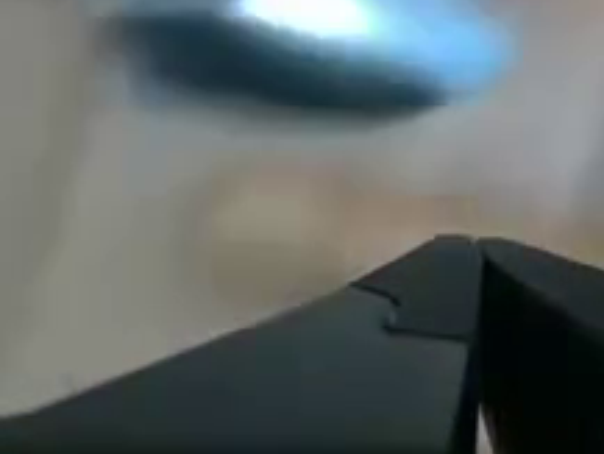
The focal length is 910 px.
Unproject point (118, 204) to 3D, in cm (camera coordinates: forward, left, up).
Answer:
(15.9, 3.1, 0.4)

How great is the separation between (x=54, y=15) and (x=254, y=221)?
0.162 ft

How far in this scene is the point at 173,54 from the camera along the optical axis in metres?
0.157

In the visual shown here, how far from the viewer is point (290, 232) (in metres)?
0.162

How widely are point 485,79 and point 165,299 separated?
6.9cm

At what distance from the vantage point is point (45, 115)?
0.515ft

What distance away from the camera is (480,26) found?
0.162 meters

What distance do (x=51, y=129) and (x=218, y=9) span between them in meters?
0.035

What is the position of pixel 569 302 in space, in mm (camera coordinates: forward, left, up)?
(68, -21, -6)

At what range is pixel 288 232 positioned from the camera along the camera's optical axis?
0.532ft

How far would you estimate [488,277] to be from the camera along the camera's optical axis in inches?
3.34

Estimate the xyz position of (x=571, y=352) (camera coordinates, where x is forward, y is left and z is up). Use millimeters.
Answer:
(64, -19, -9)

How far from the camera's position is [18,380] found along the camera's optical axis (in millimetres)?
161

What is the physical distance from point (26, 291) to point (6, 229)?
0.036 ft

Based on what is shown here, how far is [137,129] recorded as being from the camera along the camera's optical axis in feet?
0.519

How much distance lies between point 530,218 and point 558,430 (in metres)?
0.102

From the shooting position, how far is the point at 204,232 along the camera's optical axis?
0.161m
